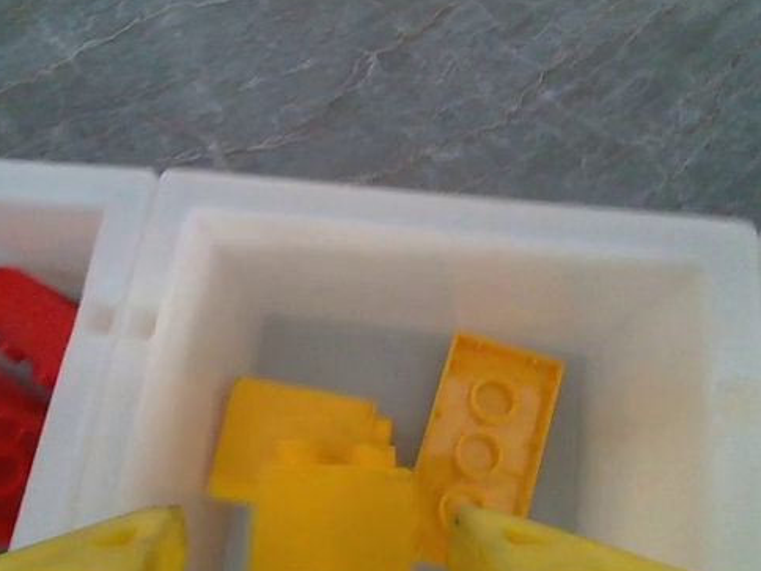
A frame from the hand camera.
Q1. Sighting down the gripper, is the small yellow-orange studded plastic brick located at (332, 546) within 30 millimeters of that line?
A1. Yes.

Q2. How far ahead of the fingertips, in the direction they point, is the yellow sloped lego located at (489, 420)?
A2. Along the tool axis, the yellow sloped lego located at (489, 420) sits beyond the tool tip by 72 millimeters.

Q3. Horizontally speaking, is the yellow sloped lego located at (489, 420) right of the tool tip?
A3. Yes.

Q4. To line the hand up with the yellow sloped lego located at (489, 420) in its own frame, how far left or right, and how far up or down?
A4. In the gripper's frame, pointing the fingers straight at the yellow sloped lego located at (489, 420) calls for a shift of 48 millimeters right and 32 millimeters down.

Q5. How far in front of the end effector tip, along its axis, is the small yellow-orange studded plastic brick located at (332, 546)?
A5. The axial distance from the jaws to the small yellow-orange studded plastic brick located at (332, 546) is 15 millimeters.

